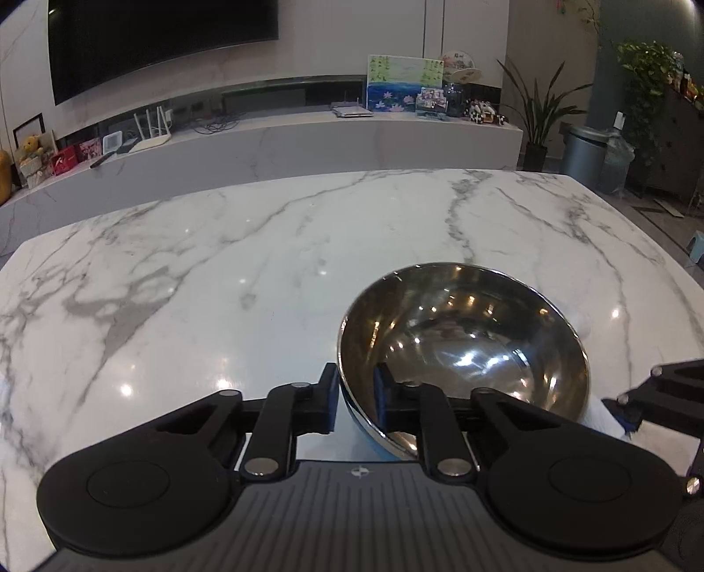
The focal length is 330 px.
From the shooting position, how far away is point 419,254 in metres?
0.323

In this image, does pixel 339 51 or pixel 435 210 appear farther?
pixel 339 51

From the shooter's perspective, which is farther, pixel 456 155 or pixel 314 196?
pixel 456 155

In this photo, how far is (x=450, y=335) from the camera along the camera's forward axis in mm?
185

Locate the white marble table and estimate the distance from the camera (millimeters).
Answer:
[264, 264], 309 millimeters

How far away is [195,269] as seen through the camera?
0.302 metres

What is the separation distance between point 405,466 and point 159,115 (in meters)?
1.690

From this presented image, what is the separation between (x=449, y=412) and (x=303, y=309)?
196mm

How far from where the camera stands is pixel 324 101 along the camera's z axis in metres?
1.413

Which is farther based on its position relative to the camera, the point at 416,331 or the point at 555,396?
the point at 416,331

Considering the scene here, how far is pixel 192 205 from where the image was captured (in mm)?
416

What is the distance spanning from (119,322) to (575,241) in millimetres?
530

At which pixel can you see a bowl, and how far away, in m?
(467, 343), 0.183 m

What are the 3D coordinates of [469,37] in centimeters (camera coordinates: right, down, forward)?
(57.0, -131.1, 123.3)

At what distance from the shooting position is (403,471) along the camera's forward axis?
0.061m

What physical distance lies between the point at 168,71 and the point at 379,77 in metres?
1.014

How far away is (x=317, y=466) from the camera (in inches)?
2.48

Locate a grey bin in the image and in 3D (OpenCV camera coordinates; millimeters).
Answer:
(583, 150), at (1192, -757, 1316)

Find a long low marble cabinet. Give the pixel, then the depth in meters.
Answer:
[308, 132], 1.236 meters

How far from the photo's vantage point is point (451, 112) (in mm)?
1385

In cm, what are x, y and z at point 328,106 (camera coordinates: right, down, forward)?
(-14.7, -92.7, 144.3)
